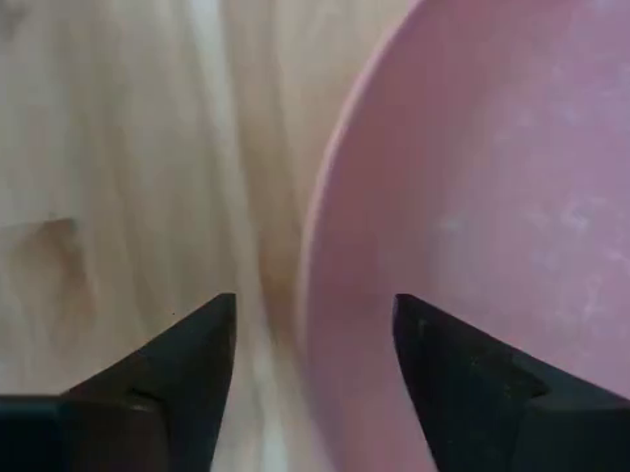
Prompt: Along the gripper's axis, how far is the hot pink plate at 508,209 ahead of the jaws in centimetres? No need to be exact. Digits only.
Response: 3

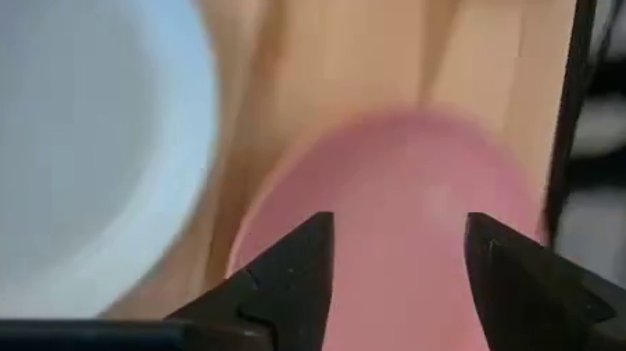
Prompt: Along the gripper's axis, how far is the hot pink plate at 407,169 ahead of the jaws in centimetres? No need to be exact. Digits only.
Response: 16

